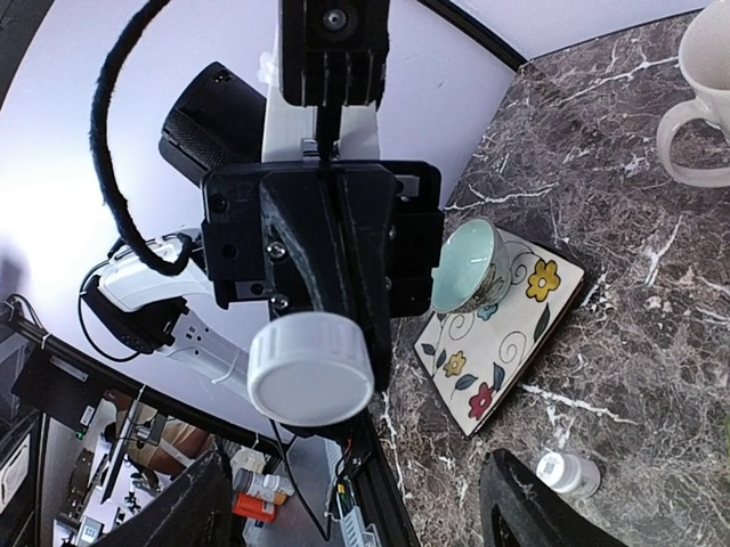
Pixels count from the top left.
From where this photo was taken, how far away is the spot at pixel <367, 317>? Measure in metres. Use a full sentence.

The spot at pixel <367, 317> is at a depth of 0.096 metres.

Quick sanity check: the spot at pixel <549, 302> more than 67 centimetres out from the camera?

Nope.

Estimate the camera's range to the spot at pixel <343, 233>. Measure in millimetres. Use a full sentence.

Measured from the camera, the spot at pixel <343, 233> is 116 millimetres away.

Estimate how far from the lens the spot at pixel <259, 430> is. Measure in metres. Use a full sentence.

Relative to the camera, the spot at pixel <259, 430> sits at a depth of 0.822 metres.

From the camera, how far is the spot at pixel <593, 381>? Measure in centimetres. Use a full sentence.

Looking through the camera, the spot at pixel <593, 381> is about 27.8 centimetres away.

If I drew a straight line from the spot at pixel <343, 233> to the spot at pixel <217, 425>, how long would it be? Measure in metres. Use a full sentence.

The estimated distance from the spot at pixel <217, 425> to the spot at pixel <343, 233> is 0.815 metres.

